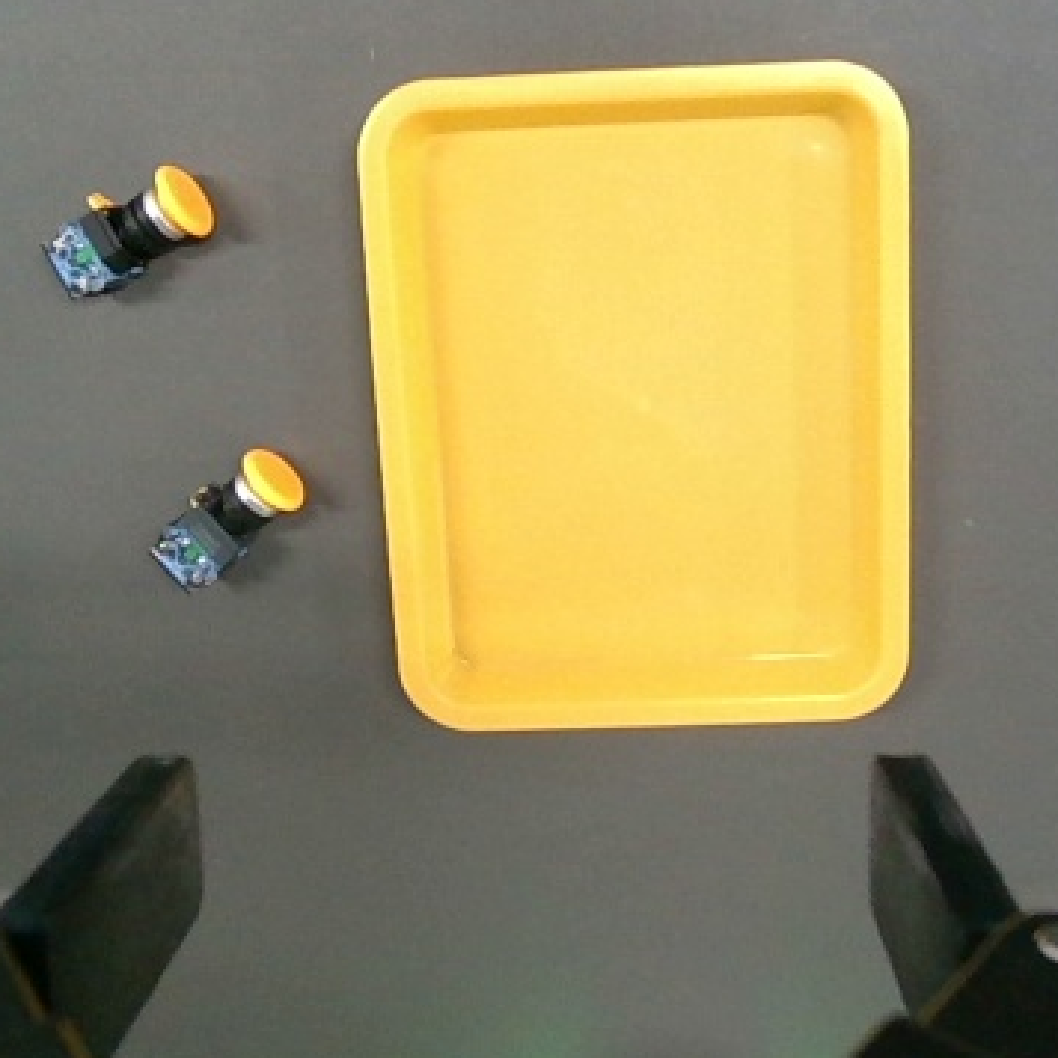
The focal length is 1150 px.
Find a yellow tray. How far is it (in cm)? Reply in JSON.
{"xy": [643, 268], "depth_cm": 58.9}
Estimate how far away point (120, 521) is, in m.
0.628
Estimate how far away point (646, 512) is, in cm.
61.2
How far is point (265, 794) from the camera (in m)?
0.652
